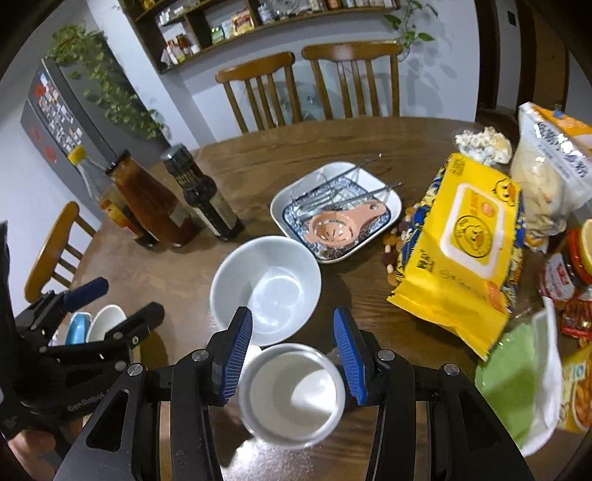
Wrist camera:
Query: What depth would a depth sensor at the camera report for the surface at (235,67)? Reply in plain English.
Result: The surface at (235,67) sits about 81.1 cm away.
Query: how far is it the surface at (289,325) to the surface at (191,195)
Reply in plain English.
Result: I'd say 19.4 cm.
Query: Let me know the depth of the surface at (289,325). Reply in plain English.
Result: Depth: 22.4 cm.
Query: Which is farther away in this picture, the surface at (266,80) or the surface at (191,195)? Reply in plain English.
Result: That would be the surface at (266,80).
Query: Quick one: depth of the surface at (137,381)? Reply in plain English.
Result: Roughly 5.7 cm from the viewpoint.
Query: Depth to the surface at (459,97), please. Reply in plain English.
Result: About 80.7 cm from the camera.
